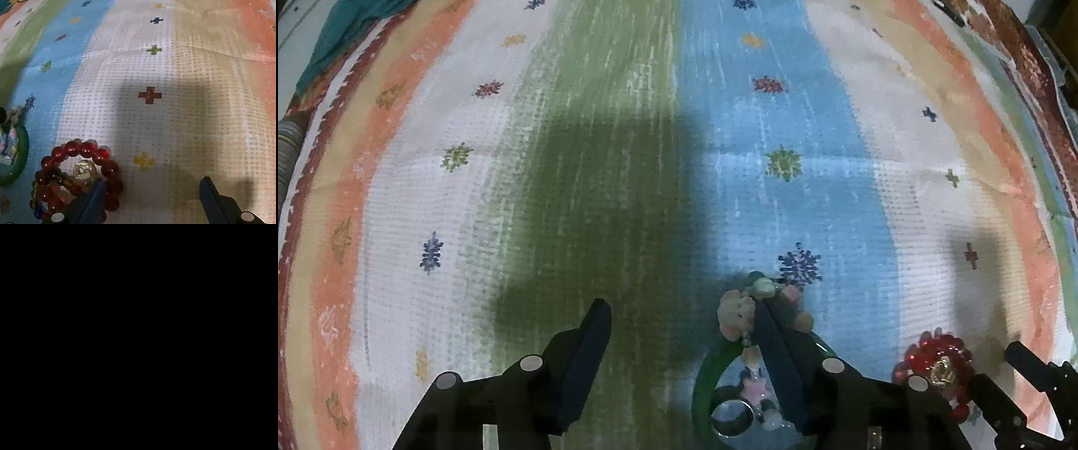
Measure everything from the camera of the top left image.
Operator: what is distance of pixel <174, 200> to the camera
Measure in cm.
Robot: 11.4 centimetres
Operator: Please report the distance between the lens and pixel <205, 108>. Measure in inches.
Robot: 5.8 inches
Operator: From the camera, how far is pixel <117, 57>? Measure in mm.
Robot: 193 millimetres
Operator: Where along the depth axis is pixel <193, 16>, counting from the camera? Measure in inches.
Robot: 8.7 inches
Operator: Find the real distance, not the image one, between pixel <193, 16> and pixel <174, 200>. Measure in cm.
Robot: 22.8 centimetres
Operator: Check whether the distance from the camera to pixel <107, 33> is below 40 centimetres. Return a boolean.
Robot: True
